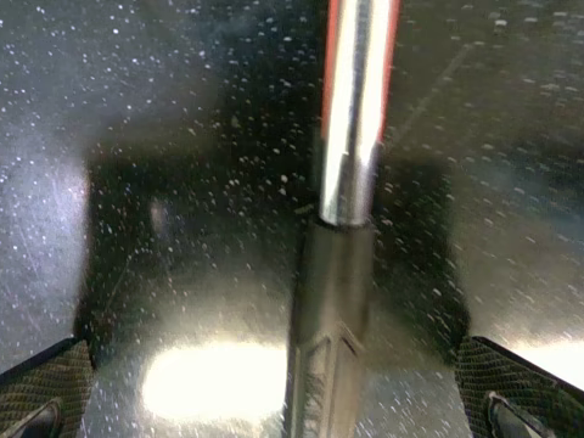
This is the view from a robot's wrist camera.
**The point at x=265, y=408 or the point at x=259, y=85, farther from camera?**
point at x=265, y=408

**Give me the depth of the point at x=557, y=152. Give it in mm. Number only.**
84

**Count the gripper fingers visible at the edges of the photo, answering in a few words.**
Two gripper fingers

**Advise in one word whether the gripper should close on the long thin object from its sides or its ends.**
Sides

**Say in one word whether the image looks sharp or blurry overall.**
Blurry

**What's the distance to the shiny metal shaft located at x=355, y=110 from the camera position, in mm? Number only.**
77

